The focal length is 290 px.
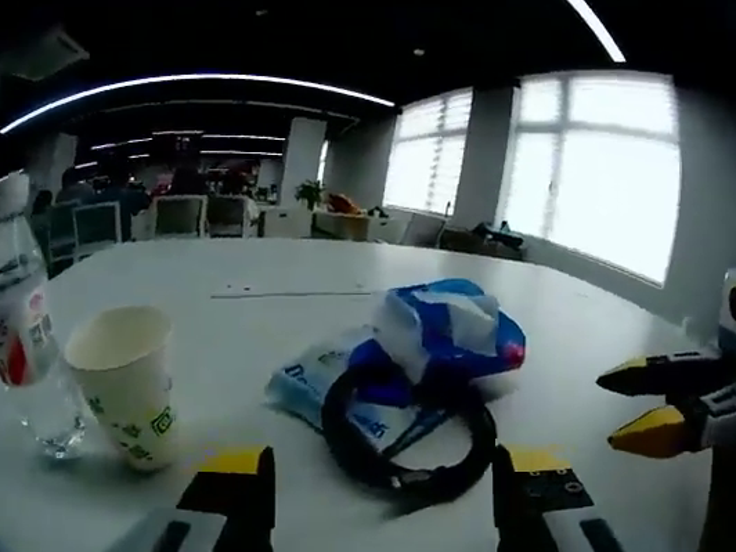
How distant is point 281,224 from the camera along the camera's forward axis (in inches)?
126.40

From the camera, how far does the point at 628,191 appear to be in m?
1.48

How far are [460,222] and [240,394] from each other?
11.426 feet

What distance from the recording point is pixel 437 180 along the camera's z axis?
3848 mm

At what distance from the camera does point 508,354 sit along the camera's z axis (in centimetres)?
25.2

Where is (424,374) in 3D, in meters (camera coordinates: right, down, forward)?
(0.043, 0.076, 0.214)

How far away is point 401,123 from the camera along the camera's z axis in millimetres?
4772

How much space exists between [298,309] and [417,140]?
15.169 ft

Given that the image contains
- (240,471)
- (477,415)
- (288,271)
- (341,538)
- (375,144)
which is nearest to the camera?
(240,471)

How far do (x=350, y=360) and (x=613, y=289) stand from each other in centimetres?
219.6

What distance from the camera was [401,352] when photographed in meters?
0.24

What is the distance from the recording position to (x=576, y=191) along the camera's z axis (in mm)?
1992

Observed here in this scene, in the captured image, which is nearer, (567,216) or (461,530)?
(461,530)

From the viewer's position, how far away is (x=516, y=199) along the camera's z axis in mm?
2667

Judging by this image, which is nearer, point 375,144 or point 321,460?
point 321,460

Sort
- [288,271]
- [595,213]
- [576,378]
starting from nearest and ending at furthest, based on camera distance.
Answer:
[576,378]
[288,271]
[595,213]

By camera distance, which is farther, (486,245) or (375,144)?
(375,144)

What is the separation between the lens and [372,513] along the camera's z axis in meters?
0.12

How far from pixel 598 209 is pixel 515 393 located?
237.5 cm

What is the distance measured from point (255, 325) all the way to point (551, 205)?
2.73m

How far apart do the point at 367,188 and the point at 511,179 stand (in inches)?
122.33

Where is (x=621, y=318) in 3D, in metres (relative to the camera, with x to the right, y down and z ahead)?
(0.853, 0.114, 0.701)

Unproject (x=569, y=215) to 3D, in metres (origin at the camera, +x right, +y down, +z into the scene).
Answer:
(1.726, -0.591, 2.070)
